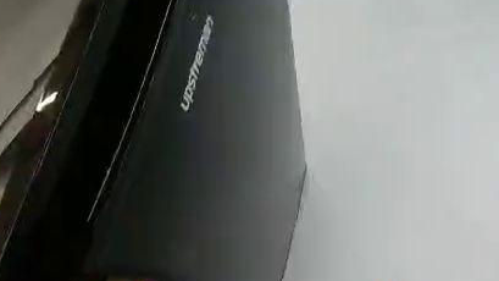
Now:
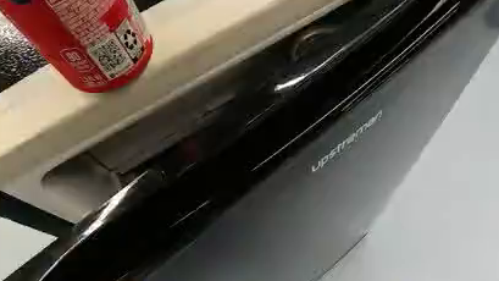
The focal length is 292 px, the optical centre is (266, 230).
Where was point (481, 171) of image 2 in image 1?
[397, 70]
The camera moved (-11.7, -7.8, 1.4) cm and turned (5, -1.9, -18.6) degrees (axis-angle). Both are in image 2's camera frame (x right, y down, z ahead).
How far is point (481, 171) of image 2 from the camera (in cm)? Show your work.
In image 1: (397, 70)
Lens distortion: small
Corrected for the turn = (397, 70) rotated by (-5, 1.9, 18.6) degrees = (443, 149)
Disparity in x = 443 - 481 = -38 px
Pixels from centre = 443 - 266 = 177 px
Depth = (focal length * move right - pixels from centre * move ahead) / disparity = (292 * (-11.7) - 177 * 1.4) / (-38) = (-3416.4 - 247.8) / (-38) = -3664.2 / (-38) = 96.4 cm
